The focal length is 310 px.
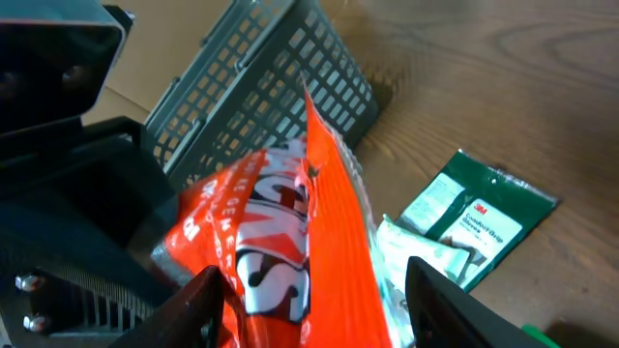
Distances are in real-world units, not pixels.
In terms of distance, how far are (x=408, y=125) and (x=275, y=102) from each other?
0.234 meters

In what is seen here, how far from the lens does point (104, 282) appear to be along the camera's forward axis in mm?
96

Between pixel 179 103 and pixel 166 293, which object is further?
pixel 179 103

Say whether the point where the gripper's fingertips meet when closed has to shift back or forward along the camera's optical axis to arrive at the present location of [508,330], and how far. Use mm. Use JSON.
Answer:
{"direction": "back", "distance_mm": 36}

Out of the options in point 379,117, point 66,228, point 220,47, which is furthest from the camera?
point 220,47

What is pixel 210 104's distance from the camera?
67.6cm

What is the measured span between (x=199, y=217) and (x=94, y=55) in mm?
63

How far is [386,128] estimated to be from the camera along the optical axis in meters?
0.568

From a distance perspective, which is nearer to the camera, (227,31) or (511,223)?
(511,223)

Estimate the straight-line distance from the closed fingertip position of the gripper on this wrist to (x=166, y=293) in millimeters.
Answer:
47

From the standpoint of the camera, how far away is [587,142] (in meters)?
0.352

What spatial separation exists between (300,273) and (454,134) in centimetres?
45.1

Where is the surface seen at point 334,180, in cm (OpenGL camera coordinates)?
(0.9, -0.2, -10.4)

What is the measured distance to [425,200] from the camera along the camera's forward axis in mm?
440

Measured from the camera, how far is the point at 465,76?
1.653ft

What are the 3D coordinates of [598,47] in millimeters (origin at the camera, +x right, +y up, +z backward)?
(366, 157, -391)

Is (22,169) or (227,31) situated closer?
(22,169)

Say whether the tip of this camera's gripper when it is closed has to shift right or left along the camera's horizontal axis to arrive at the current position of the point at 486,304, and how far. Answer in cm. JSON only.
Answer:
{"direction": "right", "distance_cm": 20.1}

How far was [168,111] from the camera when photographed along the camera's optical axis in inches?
25.42

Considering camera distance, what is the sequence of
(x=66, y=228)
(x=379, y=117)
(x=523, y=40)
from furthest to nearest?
(x=379, y=117) > (x=523, y=40) > (x=66, y=228)

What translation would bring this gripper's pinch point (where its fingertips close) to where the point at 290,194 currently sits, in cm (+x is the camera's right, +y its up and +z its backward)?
(-0.5, 2.7, -1.2)

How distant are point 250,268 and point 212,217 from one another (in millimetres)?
24

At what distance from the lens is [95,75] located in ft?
0.361

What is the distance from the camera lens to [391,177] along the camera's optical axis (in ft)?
1.678

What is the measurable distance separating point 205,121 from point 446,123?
1.181 ft

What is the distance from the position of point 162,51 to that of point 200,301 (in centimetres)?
83.5

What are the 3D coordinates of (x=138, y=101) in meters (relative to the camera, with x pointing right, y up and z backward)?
(-0.424, 0.179, -0.788)
